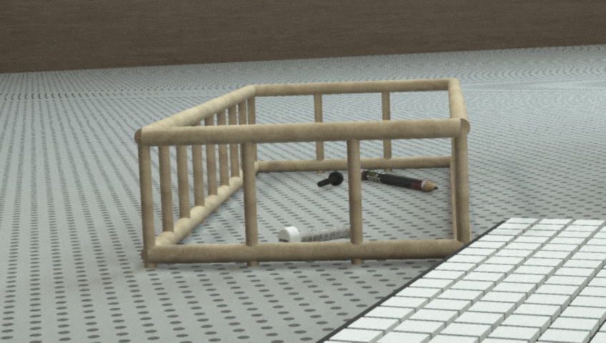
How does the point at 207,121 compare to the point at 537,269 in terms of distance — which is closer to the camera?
the point at 537,269

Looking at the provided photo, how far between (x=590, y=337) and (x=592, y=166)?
0.62 m

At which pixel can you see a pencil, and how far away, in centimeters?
(398, 181), 99.7 centimeters

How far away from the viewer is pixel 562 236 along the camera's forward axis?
0.67 metres

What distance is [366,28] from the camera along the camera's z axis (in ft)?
12.99

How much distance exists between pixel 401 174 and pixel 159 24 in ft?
9.28

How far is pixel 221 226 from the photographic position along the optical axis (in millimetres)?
851

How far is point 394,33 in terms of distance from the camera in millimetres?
3980

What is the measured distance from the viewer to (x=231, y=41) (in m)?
3.87

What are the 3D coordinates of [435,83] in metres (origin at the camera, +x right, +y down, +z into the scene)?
(0.114, -0.076, 1.083)

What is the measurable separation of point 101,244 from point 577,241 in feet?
1.01

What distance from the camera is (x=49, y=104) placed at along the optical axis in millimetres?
2207

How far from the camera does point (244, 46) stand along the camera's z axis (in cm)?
388.5

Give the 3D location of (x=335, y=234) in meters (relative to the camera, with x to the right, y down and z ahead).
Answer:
(0.020, 0.038, 0.759)

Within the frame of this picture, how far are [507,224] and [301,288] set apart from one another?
137 mm

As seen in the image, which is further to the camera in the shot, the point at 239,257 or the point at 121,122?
the point at 121,122

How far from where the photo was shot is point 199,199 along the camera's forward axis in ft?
2.83

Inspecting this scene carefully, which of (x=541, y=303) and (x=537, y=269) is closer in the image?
(x=541, y=303)
